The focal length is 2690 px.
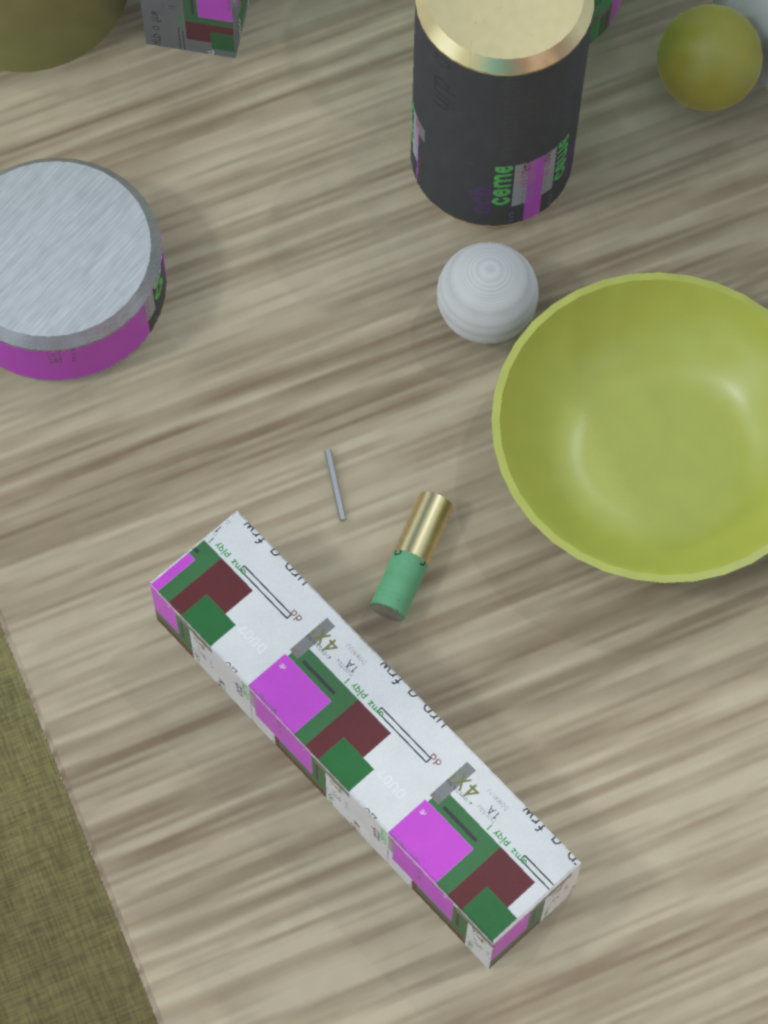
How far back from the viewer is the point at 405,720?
0.96m

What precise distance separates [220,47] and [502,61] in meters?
0.18

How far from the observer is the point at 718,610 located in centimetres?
102.4

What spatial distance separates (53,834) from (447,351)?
80.8 cm

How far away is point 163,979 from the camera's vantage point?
0.97m

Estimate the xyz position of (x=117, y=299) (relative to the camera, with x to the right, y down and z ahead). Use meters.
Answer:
(-0.103, -0.082, 1.035)

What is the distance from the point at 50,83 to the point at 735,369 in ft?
1.01

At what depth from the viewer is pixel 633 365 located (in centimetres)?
105.8

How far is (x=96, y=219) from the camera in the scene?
1049mm

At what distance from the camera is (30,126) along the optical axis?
110.5 centimetres

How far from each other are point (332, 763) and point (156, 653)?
0.10 metres

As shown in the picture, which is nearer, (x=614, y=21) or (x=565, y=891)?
(x=565, y=891)

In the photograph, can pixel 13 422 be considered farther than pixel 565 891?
Yes

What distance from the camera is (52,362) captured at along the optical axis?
1040 millimetres

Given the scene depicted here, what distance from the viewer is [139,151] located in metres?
1.10

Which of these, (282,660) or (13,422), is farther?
(13,422)

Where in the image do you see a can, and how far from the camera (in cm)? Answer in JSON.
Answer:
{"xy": [497, 104], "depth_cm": 99.8}

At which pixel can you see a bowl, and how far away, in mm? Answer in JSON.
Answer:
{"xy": [642, 426], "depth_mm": 1050}

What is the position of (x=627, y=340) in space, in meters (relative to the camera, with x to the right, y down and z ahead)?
(0.096, -0.067, 1.056)
